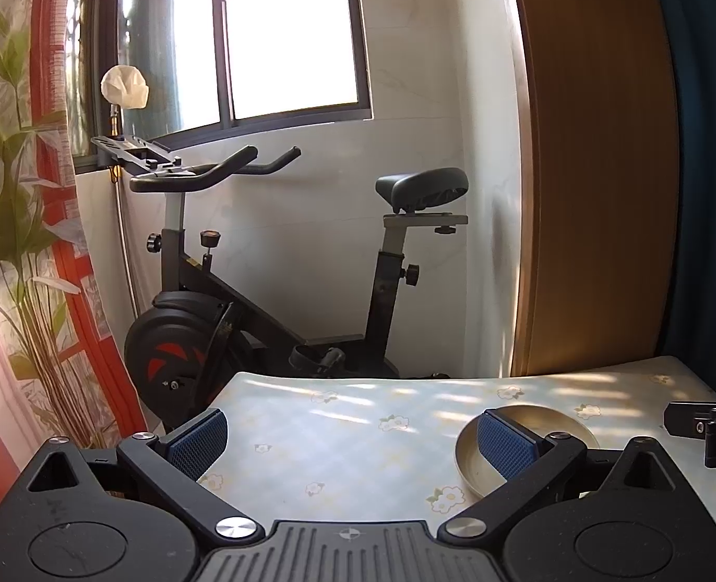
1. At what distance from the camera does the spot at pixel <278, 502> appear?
0.420 m
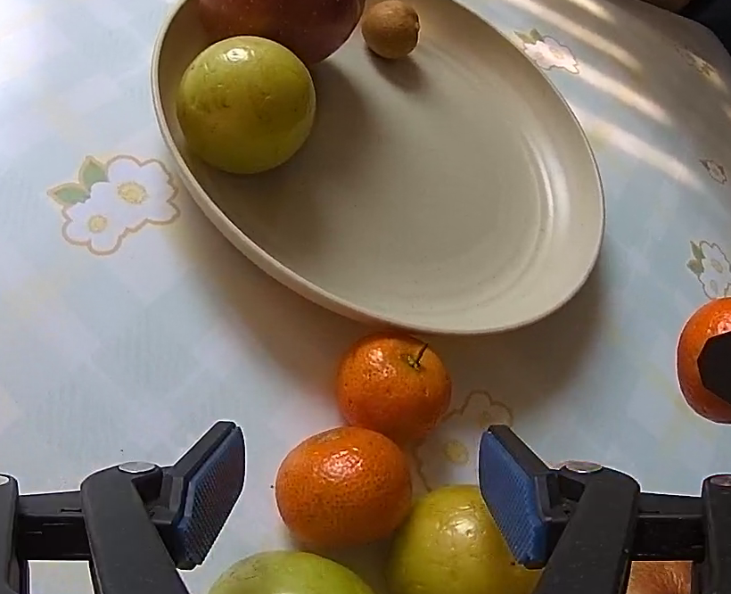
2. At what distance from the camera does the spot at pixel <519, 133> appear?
0.310 m
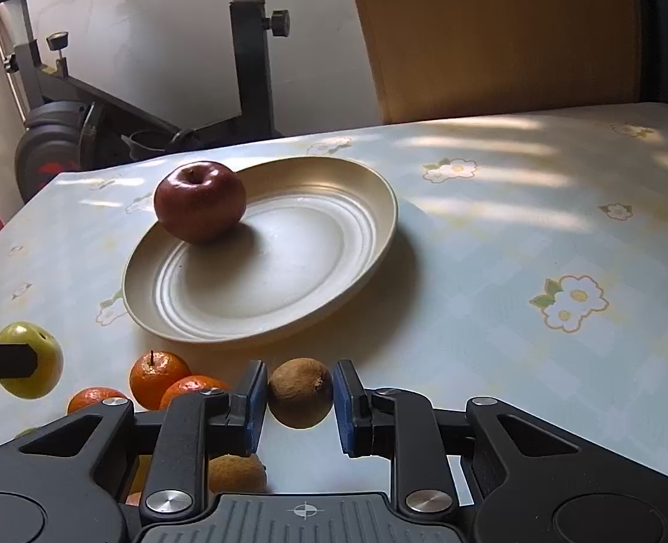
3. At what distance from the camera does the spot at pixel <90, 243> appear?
0.399 m
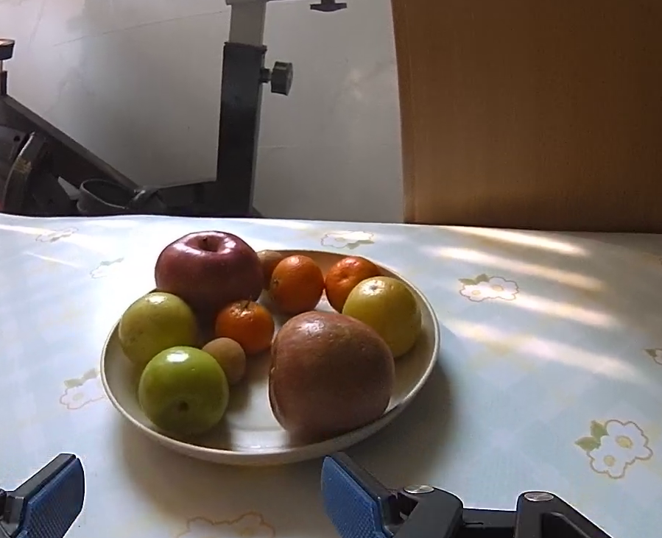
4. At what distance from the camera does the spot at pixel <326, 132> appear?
1.135 m
